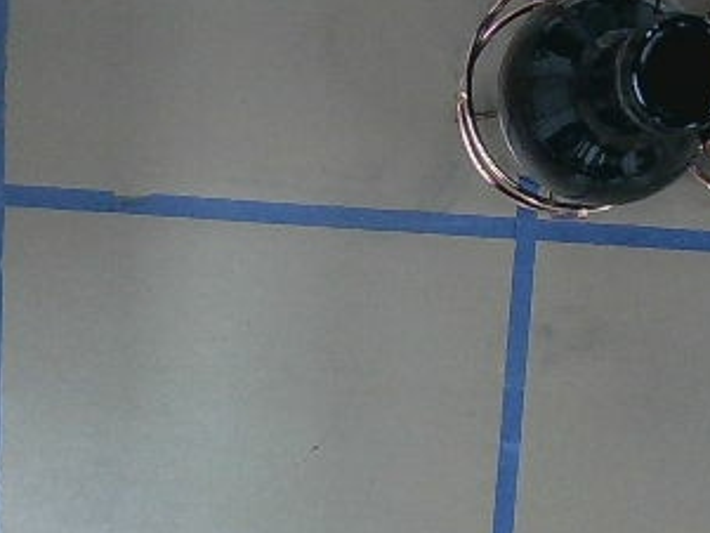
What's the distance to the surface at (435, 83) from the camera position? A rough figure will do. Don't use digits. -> Twenty inches
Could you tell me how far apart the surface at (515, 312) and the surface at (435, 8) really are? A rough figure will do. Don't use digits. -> Six inches
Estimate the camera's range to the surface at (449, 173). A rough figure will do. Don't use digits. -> Twenty inches
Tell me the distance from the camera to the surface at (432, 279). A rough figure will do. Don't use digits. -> Twenty inches
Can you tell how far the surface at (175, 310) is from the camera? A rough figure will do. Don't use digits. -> Twenty inches
